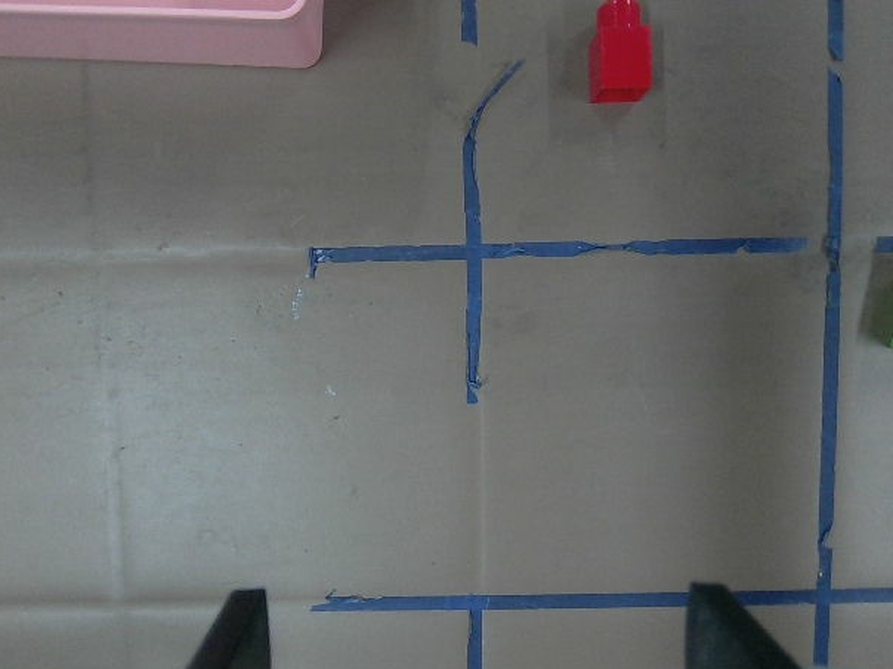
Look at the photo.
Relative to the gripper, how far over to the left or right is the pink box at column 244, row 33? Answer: Left 112 millimeters.
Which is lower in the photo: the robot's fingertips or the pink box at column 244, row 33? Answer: The robot's fingertips.
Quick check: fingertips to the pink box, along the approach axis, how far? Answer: About 238 millimeters.
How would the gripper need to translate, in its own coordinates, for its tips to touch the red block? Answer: Right 108 millimeters / up 221 millimeters / forward 277 millimeters.
